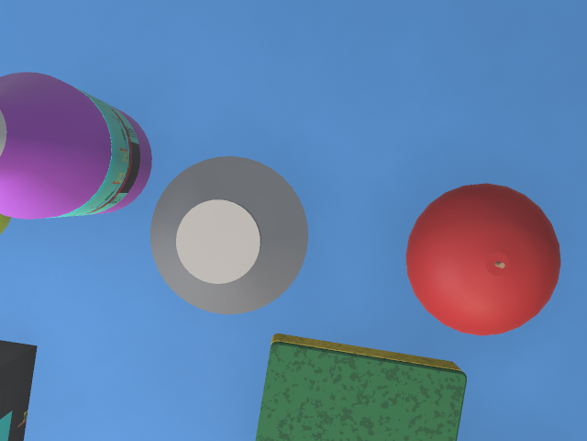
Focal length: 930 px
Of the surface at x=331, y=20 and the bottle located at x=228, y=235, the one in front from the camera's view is the bottle located at x=228, y=235.
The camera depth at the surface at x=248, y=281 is 364 millimetres.
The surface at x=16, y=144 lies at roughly 318 millimetres from the camera.
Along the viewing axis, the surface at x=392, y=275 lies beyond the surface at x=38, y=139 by 180 millimetres.
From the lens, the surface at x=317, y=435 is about 487 millimetres away.
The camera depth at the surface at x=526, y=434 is 523 millimetres.
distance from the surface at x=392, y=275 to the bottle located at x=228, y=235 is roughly 205 millimetres
